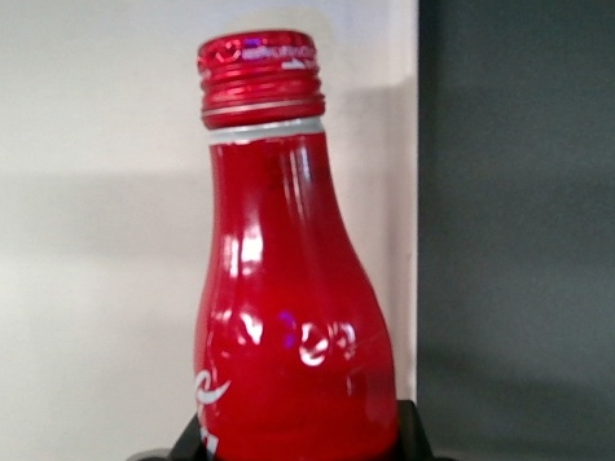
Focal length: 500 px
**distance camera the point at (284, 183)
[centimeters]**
11.4

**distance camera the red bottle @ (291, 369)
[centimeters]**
11.2

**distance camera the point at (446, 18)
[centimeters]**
16.6

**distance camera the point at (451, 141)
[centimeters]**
17.1

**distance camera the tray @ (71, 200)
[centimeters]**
20.5

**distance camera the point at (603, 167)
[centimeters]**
16.2

